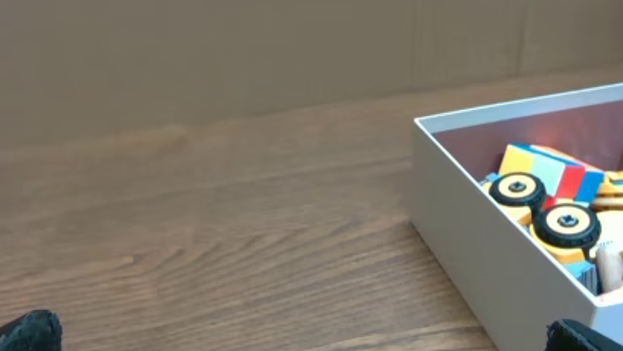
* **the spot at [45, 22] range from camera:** 51.4 centimetres
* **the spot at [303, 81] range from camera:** 59.6 centimetres
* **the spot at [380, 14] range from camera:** 57.1 centimetres
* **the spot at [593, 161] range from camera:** 40.9 centimetres
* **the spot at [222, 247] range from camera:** 39.2 centimetres
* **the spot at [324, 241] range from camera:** 38.8 centimetres
